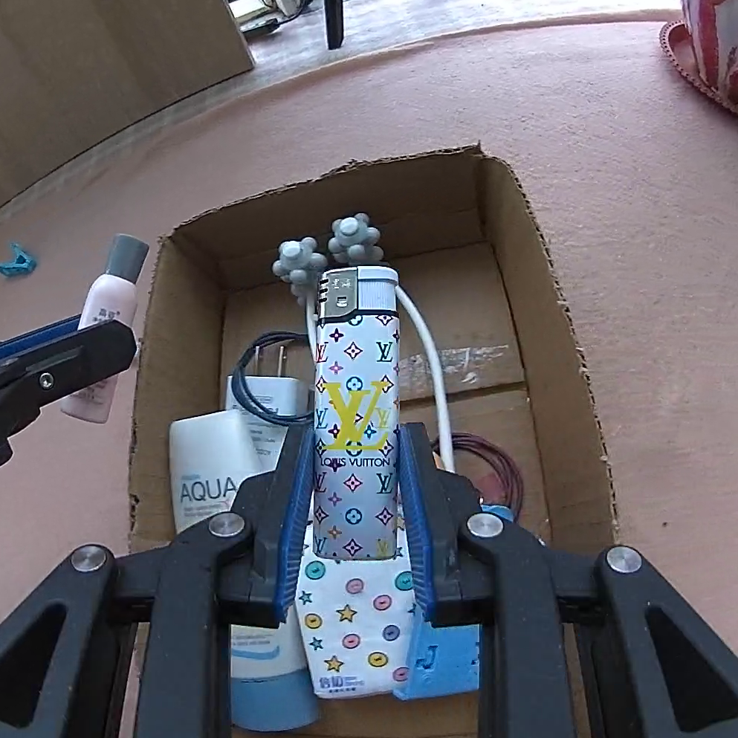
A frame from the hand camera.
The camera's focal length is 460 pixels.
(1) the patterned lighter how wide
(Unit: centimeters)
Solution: 2.2
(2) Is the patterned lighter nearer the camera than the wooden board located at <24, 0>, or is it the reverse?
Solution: patterned lighter
